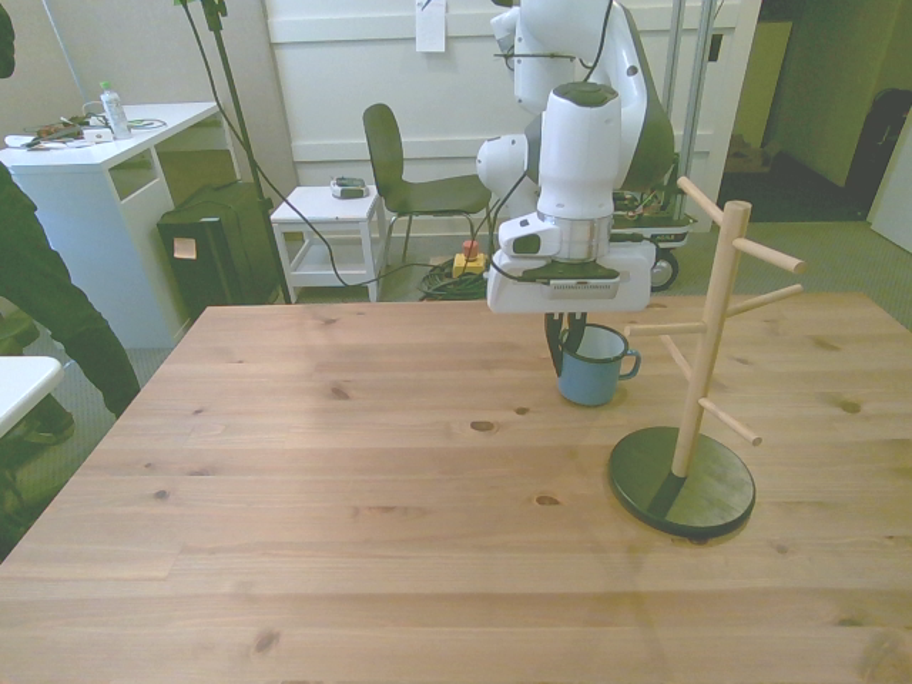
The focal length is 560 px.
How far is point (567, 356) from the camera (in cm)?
73.1
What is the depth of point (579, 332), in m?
0.714
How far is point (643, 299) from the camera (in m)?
0.685
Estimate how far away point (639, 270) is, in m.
0.667
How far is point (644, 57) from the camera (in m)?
0.700
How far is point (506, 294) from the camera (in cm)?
68.0
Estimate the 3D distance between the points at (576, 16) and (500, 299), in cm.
37.8
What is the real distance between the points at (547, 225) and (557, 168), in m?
0.064
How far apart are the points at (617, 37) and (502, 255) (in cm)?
32.4
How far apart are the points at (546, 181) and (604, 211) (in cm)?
7.2
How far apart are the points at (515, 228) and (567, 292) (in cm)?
10.2
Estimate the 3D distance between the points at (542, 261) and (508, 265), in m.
0.040
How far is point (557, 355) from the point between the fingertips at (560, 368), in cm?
3.0
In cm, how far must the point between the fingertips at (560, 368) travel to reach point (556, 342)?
4.8
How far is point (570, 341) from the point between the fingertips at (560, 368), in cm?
4.9
